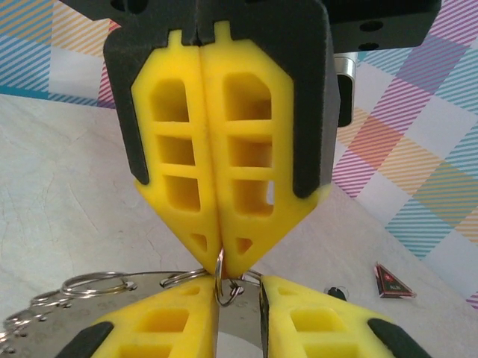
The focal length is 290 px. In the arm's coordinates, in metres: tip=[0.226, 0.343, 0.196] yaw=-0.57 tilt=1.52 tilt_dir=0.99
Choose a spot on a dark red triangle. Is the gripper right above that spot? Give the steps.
Dark red triangle: pixel (392, 287)
Spot straight below the gripper: (240, 290)
Gap right in the picture ≈ 0.309 m
Gap up in the picture ≈ 0.234 m
Picture right, in the arm's axes = (cos(yaw), sin(yaw)) = (cos(-0.57), sin(-0.57)) = (0.842, -0.540)
Picture up, in the arm's axes = (-sin(yaw), cos(yaw)) = (0.540, 0.842)
Move = gap right * picture right + gap up * picture up = 0.309 * (0.842, -0.540) + 0.234 * (0.540, 0.842) = (0.387, 0.030) m
Goal = tip + move = (0.226, 0.343) + (0.387, 0.030) = (0.613, 0.373) m
Length of the move = sqrt(0.387^2 + 0.030^2) = 0.388 m
Lined up (within 0.02 m)? 0.388 >= 0.02, so no
